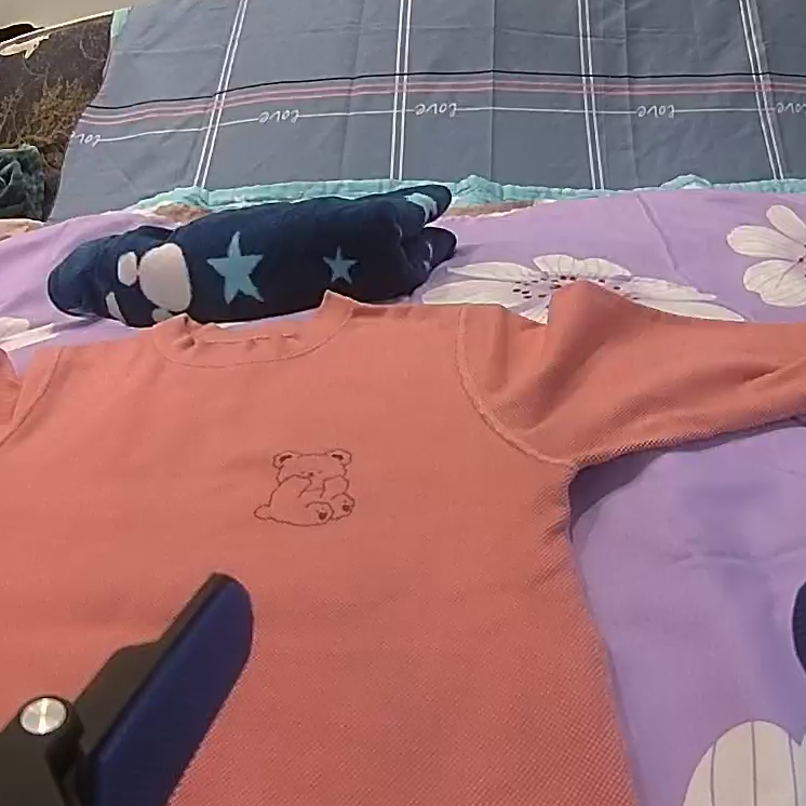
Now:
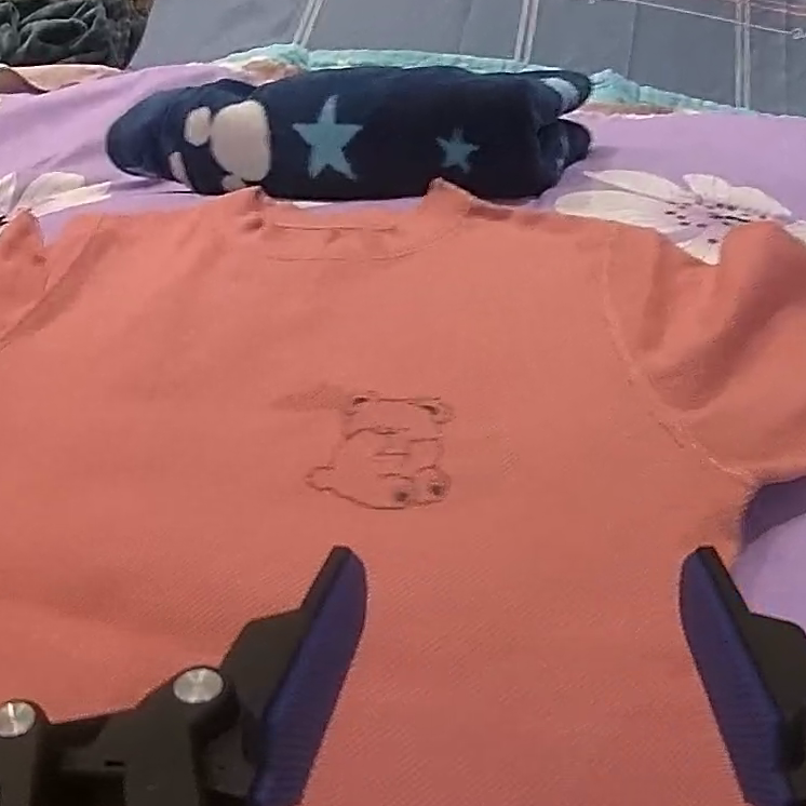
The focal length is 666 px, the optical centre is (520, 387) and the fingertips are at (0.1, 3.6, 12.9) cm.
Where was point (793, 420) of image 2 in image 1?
[607, 421]
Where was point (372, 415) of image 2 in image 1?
[295, 466]
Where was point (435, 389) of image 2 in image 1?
[339, 443]
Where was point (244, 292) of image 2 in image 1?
[186, 394]
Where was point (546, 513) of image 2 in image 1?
[425, 511]
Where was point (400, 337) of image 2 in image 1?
[309, 411]
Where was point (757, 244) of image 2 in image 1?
[576, 301]
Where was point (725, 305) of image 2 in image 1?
[550, 350]
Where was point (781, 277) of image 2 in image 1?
[599, 322]
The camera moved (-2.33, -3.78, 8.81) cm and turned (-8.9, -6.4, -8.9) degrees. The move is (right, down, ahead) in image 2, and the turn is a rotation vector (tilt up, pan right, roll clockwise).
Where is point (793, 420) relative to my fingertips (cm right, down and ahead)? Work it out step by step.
Match in image 1: (607, 421)
Lens distortion: too large to triangulate
Depth ≈ 24.3 cm
Right of the camera ≈ 10.6 cm
Down from the camera ≈ 1.3 cm
Offset = (right, down, depth) - fingertips = (10.6, 1.3, 24.3) - (0.1, 3.6, 12.9) = (10.5, -2.3, 11.4) cm
Would closing now pinch that exact spot? no
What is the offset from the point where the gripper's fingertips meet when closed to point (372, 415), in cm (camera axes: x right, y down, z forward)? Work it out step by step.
Match in image 1: (295, 466)
Lens distortion: small
Corrected for the turn = (295, 466) rotated by (8.9, 6.4, 8.9) degrees = (374, 333)
Parallax in y = 333 - 415 = -82 px
Pixels from centre = 333 - 387 = -54 px
Depth = (focal length * move down - pixels from centre * move ahead) / parallax = (666 * (-3.78) - (-54) * 8.81) / (-82) = (-2517.48 - (-475.74)) / (-82) = -2041.74 / (-82) = 24.9 cm
Right of the camera = (x - centre x) * depth / focal length = (372 - 520) * 24.9 / 666 = -5.5 cm
Down from the camera = (y - centre y) * depth / focal length = (415 - 387) * 24.9 / 666 = 1.0 cm
Offset = (right, down, depth) - fingertips = (-5.5, 1.0, 24.9) - (0.1, 3.6, 12.9) = (-5.6, -2.6, 12.0) cm
Would closing now pinch that exact spot? no
